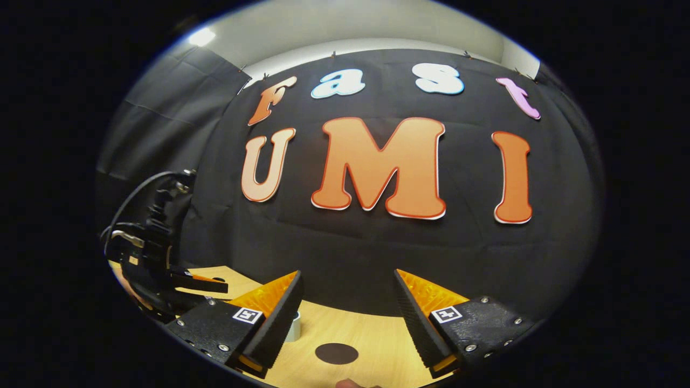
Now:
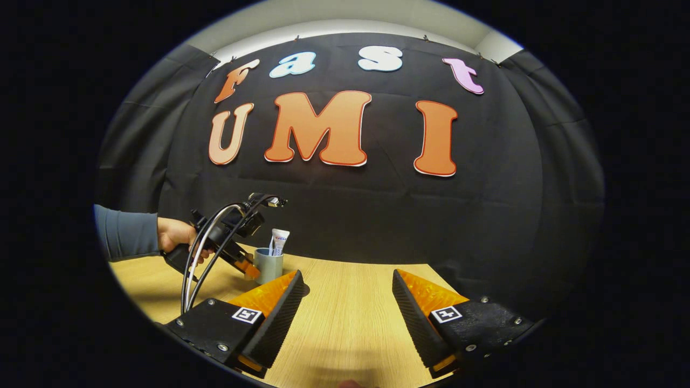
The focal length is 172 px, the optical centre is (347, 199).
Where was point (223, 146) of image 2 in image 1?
[258, 180]
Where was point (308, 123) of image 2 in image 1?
[369, 159]
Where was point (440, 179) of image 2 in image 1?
[517, 227]
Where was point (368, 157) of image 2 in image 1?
[447, 206]
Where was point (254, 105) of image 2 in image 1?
[296, 131]
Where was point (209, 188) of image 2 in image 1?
[242, 226]
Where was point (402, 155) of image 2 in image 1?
[483, 202]
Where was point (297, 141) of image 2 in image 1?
[355, 183]
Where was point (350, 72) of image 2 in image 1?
[408, 94]
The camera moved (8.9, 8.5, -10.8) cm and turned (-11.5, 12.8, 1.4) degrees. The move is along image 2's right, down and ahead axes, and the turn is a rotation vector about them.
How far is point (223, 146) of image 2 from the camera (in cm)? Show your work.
Same point in image 1: (258, 180)
Lens distortion: too large to triangulate
Estimated depth: about 59.1 cm
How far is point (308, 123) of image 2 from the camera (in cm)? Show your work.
Same point in image 1: (369, 159)
Lens distortion: too large to triangulate
Estimated depth: about 52.0 cm
